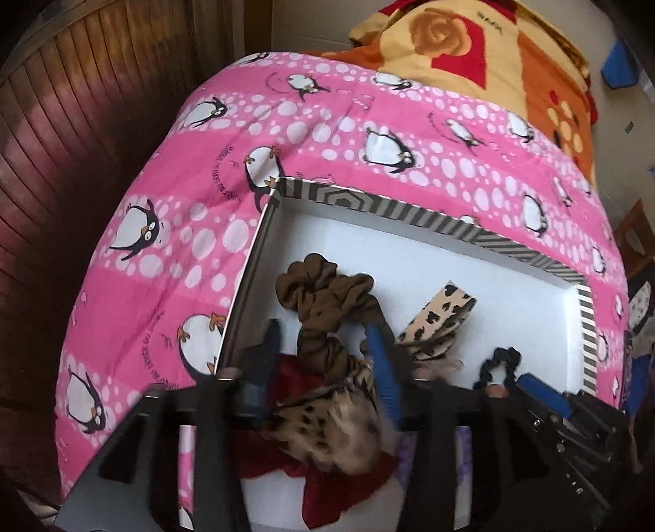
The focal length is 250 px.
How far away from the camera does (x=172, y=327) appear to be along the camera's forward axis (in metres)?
0.13

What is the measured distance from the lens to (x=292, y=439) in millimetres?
85

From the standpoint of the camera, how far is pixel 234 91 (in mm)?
210

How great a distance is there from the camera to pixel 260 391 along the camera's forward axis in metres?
0.07

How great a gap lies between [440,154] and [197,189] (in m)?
0.23

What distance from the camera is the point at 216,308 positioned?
145 mm

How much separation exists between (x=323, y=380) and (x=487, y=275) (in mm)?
158

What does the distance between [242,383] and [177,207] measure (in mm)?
142

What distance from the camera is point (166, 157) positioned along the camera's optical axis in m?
0.17

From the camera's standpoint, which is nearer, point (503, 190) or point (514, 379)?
point (514, 379)

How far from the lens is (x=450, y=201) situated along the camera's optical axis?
0.21 metres

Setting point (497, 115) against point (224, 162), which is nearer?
point (224, 162)

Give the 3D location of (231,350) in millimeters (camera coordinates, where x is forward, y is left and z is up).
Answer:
(115, 46, -41)

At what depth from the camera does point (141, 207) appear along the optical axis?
15.5 cm

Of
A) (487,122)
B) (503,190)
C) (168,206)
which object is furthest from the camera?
(487,122)

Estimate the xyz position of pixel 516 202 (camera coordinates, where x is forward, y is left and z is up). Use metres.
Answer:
(0.213, -0.213, 0.073)

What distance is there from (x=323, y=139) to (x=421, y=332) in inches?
7.01

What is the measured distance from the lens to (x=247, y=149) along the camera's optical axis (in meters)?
0.18

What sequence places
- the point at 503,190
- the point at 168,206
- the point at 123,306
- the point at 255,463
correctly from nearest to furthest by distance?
the point at 255,463 < the point at 123,306 < the point at 168,206 < the point at 503,190

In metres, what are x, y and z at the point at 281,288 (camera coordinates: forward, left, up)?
(0.138, 0.023, -0.011)

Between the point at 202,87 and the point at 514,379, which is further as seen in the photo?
the point at 202,87

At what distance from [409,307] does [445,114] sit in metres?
0.24

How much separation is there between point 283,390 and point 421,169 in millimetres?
212
